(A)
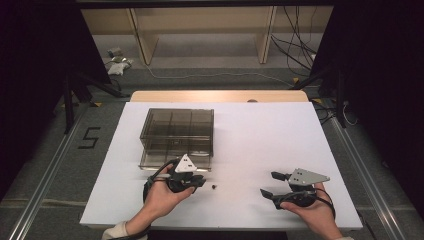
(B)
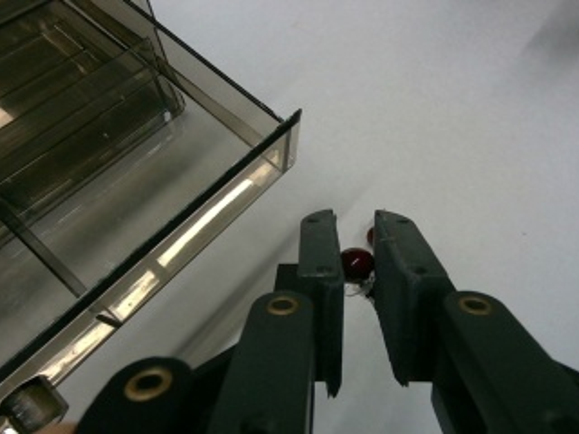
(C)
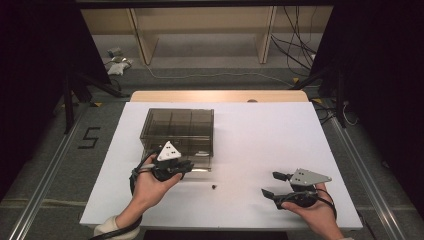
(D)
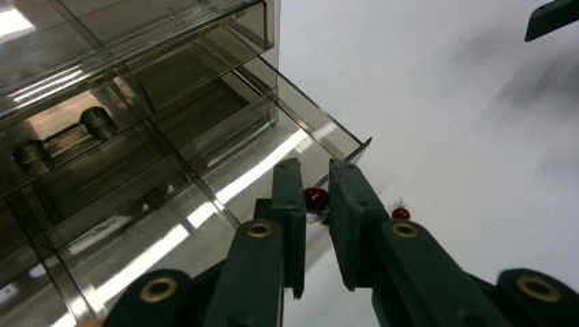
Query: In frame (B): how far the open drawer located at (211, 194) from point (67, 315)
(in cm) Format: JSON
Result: {"estimate_cm": 4.3}
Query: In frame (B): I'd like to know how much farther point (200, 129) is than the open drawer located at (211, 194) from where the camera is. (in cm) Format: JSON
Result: {"estimate_cm": 8.5}
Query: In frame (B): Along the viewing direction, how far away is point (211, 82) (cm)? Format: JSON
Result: {"estimate_cm": 13.1}
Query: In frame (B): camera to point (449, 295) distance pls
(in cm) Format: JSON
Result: {"estimate_cm": 7.0}
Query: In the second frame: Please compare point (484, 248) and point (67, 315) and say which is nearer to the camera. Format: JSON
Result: {"estimate": "point (67, 315)"}
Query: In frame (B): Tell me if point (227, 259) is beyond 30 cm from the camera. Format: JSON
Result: {"estimate": false}
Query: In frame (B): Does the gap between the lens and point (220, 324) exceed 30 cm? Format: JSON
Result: {"estimate": false}
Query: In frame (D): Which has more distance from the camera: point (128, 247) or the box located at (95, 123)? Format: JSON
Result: {"estimate": "point (128, 247)"}
